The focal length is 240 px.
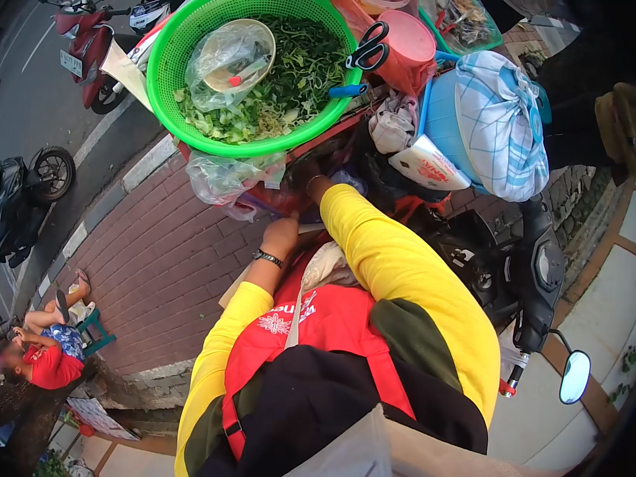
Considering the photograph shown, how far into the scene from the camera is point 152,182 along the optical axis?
1242 millimetres

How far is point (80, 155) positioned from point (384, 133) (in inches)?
90.60

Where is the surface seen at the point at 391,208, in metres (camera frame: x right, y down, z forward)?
(0.264, -0.105, 0.838)

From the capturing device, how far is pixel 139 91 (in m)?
0.264

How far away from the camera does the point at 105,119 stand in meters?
1.148

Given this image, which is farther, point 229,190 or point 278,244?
point 278,244

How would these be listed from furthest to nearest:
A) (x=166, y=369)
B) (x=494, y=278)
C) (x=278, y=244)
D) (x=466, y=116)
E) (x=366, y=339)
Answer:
(x=166, y=369) > (x=494, y=278) > (x=278, y=244) > (x=466, y=116) > (x=366, y=339)

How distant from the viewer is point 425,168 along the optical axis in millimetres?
406

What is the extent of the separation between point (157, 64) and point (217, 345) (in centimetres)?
50.9

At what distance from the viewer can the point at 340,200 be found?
44.9cm

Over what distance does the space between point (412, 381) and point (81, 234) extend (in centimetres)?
227.3

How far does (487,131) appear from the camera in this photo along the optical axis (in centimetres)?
26.8

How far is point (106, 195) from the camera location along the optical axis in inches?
48.26

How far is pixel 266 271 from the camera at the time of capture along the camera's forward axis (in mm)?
470

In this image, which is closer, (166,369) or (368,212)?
(368,212)

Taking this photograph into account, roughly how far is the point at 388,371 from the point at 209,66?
492mm

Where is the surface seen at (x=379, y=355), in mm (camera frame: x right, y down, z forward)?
(57, 104, 195)

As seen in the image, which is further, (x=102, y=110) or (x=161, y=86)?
(x=102, y=110)

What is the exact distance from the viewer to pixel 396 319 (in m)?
0.207

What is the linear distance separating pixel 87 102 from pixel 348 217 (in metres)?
1.591

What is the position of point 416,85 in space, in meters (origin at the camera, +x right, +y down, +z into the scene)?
(0.197, -0.290, 0.373)

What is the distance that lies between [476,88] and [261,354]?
462 millimetres

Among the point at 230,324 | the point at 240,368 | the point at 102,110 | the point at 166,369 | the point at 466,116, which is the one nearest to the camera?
the point at 240,368
